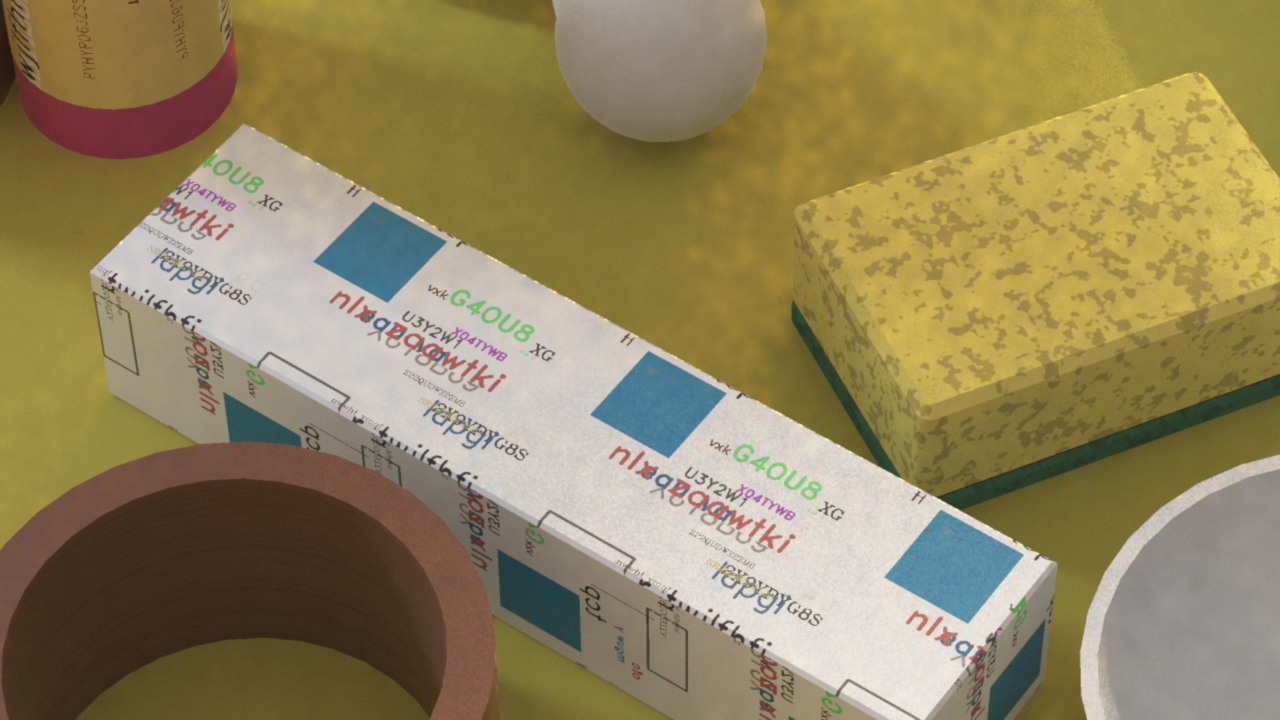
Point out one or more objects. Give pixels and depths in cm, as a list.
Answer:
- sponge (1048,292): 80.0 cm

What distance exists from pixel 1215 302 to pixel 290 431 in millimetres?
173

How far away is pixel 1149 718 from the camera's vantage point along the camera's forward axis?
0.764 meters

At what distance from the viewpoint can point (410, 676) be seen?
2.557ft

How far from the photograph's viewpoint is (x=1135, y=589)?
764 millimetres

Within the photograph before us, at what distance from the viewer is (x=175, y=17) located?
33.23 inches

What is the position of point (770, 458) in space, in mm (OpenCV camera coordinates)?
(23, 18, 771)

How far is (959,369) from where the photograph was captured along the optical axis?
0.788 meters

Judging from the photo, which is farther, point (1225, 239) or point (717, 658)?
point (1225, 239)

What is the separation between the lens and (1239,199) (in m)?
0.814

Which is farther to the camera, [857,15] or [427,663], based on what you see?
[857,15]

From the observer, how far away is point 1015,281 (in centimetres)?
80.2

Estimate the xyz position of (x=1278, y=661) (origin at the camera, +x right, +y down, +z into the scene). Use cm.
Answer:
(11.6, 5.5, 78.2)

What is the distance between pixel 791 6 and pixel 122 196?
14.5 cm

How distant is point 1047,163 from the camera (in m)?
0.820

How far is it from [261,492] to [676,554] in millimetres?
74

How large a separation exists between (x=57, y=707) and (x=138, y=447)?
68 mm

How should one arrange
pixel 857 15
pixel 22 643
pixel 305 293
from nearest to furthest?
pixel 22 643, pixel 305 293, pixel 857 15
